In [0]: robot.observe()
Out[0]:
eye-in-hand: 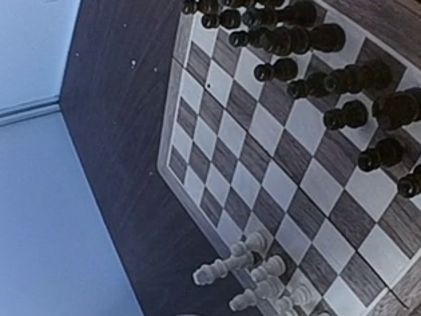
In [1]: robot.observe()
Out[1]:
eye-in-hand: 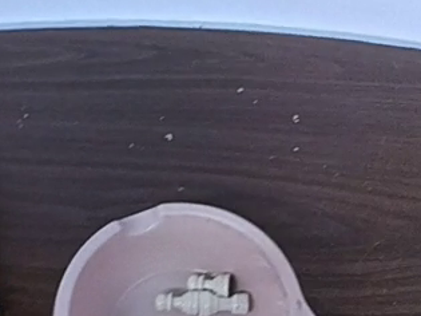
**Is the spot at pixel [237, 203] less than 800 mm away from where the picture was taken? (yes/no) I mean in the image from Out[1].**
Yes

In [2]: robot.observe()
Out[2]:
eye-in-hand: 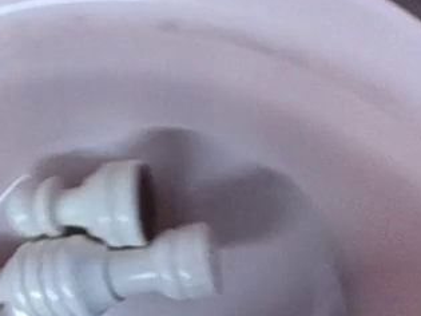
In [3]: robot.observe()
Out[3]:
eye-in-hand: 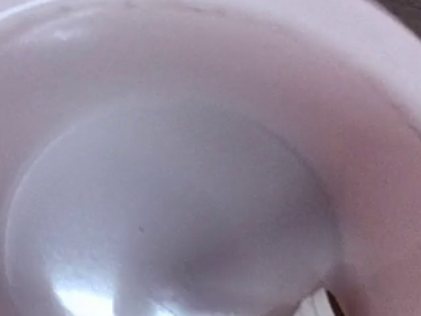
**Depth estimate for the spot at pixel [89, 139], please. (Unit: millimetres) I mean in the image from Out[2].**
86 mm

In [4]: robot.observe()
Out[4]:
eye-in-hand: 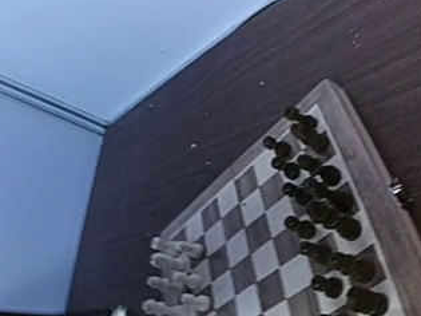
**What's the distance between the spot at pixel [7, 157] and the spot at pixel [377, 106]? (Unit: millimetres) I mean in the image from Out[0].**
814 mm

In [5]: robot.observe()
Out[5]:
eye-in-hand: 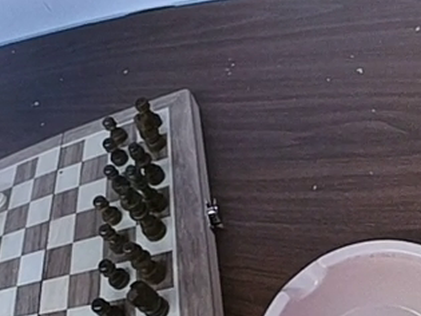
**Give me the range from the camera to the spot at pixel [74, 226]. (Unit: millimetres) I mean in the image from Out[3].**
110 mm

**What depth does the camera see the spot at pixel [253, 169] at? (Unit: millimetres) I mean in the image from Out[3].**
107 mm

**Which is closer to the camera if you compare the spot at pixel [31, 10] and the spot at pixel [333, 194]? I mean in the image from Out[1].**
The spot at pixel [333, 194]

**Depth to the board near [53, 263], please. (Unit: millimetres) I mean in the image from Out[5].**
355 mm

